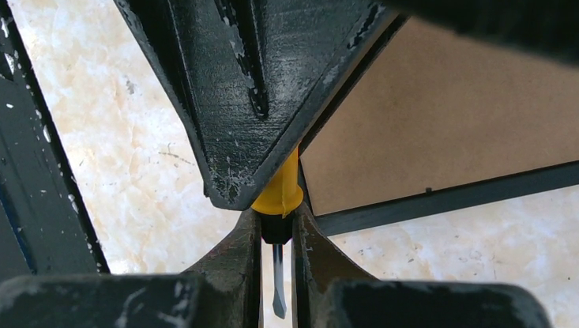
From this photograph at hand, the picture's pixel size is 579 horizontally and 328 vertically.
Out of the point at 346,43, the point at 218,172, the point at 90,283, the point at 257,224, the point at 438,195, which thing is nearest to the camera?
the point at 90,283

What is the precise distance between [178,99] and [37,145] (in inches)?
11.15

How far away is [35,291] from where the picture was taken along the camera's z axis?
1.30 inches

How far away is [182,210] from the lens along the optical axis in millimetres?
293

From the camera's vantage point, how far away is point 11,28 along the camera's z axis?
283 mm

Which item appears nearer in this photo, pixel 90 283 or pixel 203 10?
pixel 90 283

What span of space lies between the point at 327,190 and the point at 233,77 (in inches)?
7.84

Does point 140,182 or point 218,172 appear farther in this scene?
point 140,182

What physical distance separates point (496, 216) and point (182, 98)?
0.892 ft

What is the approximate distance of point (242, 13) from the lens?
0.236ft

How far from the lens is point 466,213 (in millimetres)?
272

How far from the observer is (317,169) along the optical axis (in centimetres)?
26.8

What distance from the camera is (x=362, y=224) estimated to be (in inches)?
10.50

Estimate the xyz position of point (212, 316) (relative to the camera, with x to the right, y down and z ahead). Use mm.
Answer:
(-8, 16, 36)

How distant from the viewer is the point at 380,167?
26.3 cm

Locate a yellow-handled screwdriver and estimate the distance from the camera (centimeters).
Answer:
(278, 192), 11.3 centimeters

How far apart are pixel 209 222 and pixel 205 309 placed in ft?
0.881

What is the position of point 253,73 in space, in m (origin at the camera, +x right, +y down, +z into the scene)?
(-0.008, -0.021, 0.077)
